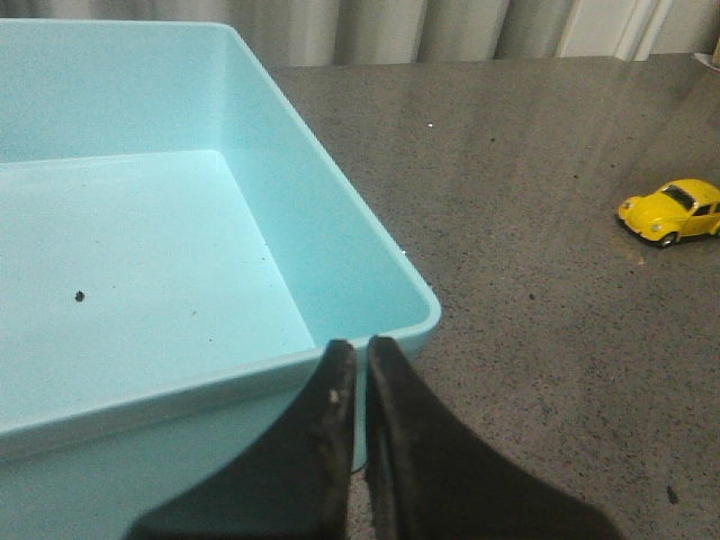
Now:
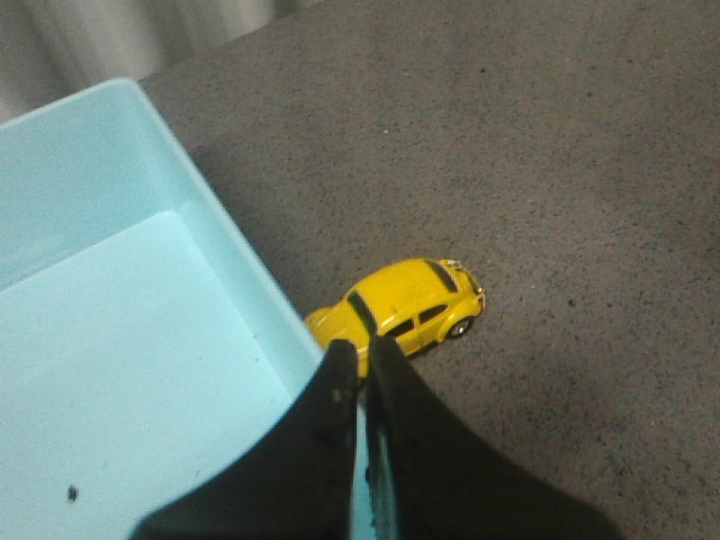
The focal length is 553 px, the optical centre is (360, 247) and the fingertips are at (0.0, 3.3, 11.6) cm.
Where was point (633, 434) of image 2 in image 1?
[564, 390]
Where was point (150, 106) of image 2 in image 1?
[247, 49]
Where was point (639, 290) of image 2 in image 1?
[589, 304]
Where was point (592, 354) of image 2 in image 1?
[541, 332]
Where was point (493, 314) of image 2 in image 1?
[465, 287]
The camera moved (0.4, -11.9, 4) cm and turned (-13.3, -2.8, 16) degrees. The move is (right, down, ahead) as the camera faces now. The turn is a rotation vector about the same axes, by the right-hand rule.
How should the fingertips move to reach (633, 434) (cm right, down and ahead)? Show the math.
In image 1: (564, 390)
Lens distortion: small
With the camera's turn undone = (564, 390) rotated by (13.3, 2.8, -16) degrees = (605, 197)
Shift in y = 197 - 434 = -237 px
Pixels from centre = 197 - 247 = -50 px
Depth = (focal length * move down - pixels from centre * move ahead) / shift = (553 * (-11.9) - (-50) * 4) / (-237) = (-6580.7 - (-200)) / (-237) = -6380.7 / (-237) = 26.9 cm
Right of the camera ~ 13.1 cm
Down from the camera ~ 9.0 cm
Offset = (right, down, depth) - fingertips = (13.1, 9.0, 26.9) - (0.0, 3.3, 11.6) = (13.1, 5.7, 15.3) cm
Would the fingertips close on that exact spot? no
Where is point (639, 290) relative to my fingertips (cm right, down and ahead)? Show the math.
In image 1: (589, 304)
Lens distortion: small
With the camera's turn undone = (589, 304) rotated by (13.3, 2.8, -16) degrees = (614, 104)
Shift in y = 104 - 290 = -186 px
Pixels from centre = 104 - 247 = -143 px
Depth = (focal length * move down - pixels from centre * move ahead) / shift = (553 * (-11.9) - (-143) * 4) / (-186) = (-6580.7 - (-572)) / (-186) = -6008.7 / (-186) = 32.3 cm
Right of the camera ~ 16.1 cm
Down from the camera ~ 2.5 cm
Offset = (right, down, depth) - fingertips = (16.1, 2.5, 32.3) - (0.0, 3.3, 11.6) = (16.1, -0.8, 20.7) cm
Would the fingertips close on that exact spot? no
